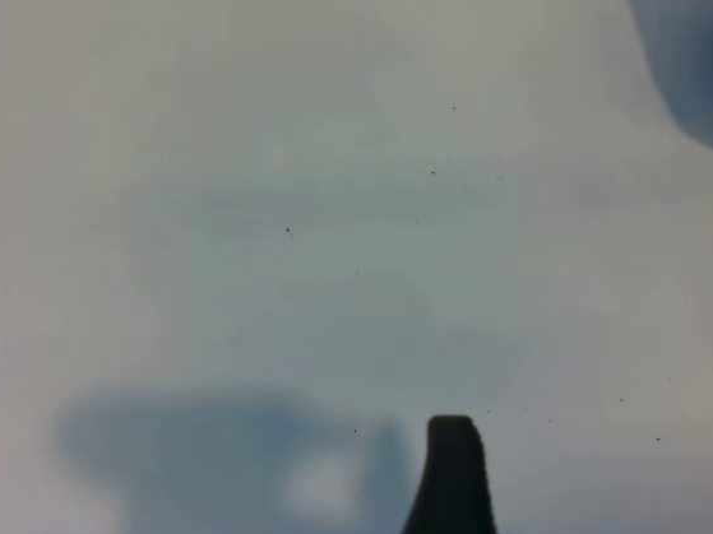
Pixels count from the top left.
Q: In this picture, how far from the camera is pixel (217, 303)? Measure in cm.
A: 33.4 centimeters
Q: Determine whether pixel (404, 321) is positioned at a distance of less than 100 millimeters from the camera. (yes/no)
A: No
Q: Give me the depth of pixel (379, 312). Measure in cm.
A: 32.9 centimeters
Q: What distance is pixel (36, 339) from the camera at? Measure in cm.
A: 32.8 centimeters
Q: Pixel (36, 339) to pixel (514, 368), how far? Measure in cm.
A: 23.2 centimeters
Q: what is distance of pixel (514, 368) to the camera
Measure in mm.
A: 314 millimeters
